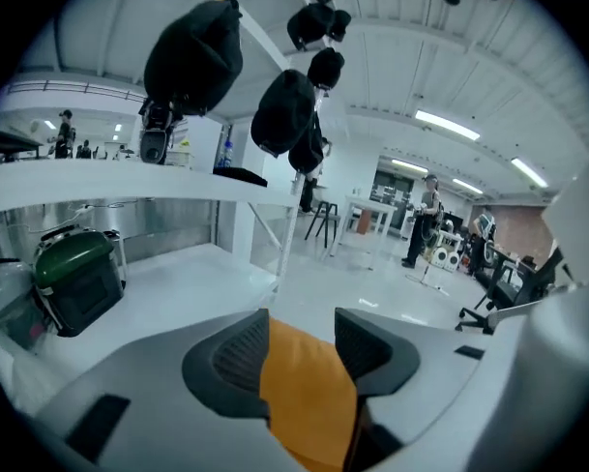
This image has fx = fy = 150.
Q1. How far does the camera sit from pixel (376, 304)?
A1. approx. 98.4 cm

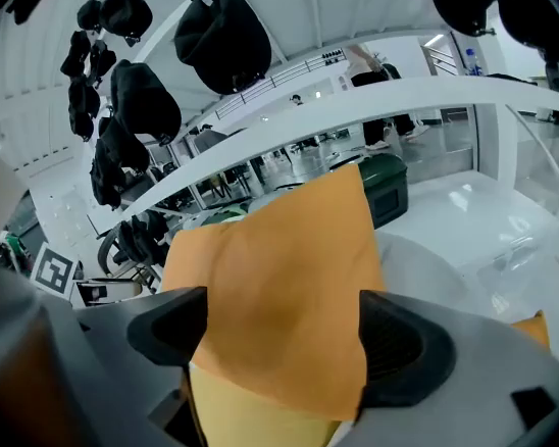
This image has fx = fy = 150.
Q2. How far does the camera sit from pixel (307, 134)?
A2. approx. 24.0 cm

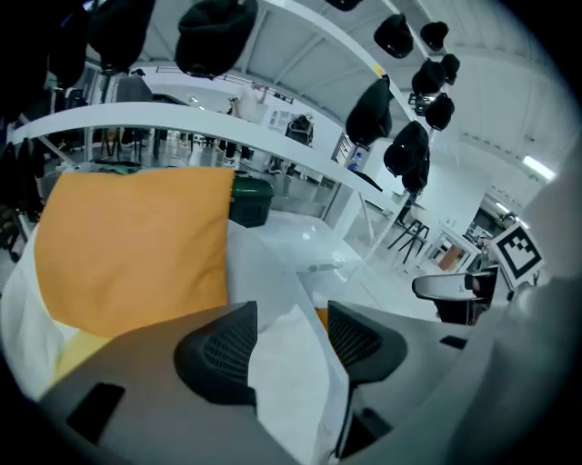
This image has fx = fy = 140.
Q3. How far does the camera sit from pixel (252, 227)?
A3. approx. 75.9 cm

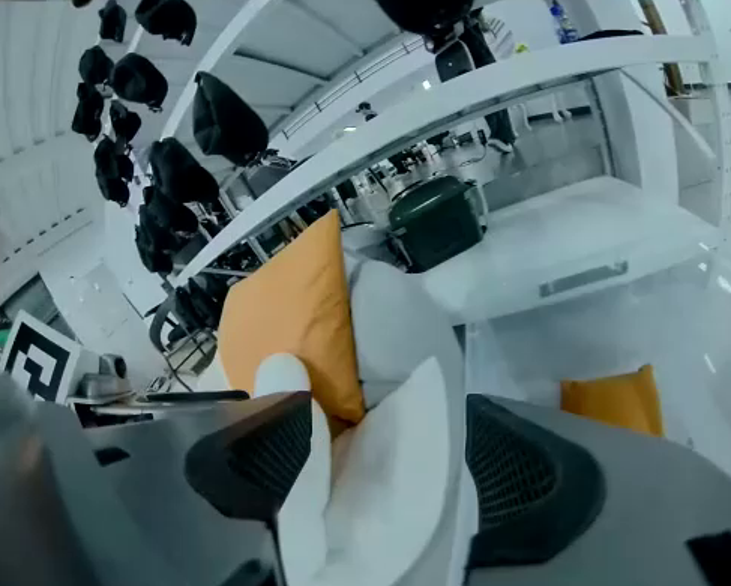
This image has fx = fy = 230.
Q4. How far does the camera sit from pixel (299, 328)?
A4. approx. 39.3 cm

